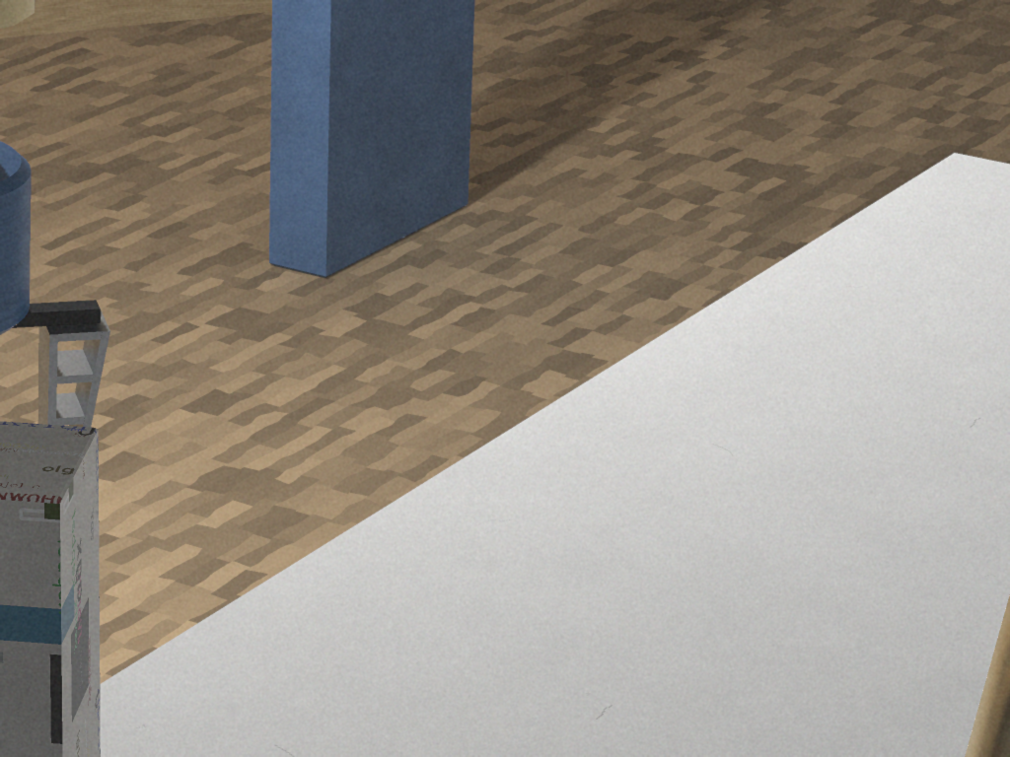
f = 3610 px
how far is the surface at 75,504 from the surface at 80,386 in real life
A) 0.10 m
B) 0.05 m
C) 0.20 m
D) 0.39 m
D
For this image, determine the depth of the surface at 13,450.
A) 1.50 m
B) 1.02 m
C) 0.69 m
B
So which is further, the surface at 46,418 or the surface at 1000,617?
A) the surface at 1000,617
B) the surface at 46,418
A
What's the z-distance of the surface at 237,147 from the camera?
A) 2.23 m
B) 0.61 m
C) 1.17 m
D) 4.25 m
D
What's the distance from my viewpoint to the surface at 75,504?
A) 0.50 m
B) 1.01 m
B
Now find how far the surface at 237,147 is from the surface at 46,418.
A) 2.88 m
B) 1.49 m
A
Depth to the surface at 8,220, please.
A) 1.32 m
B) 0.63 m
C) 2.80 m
A
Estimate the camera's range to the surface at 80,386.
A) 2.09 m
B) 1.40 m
B
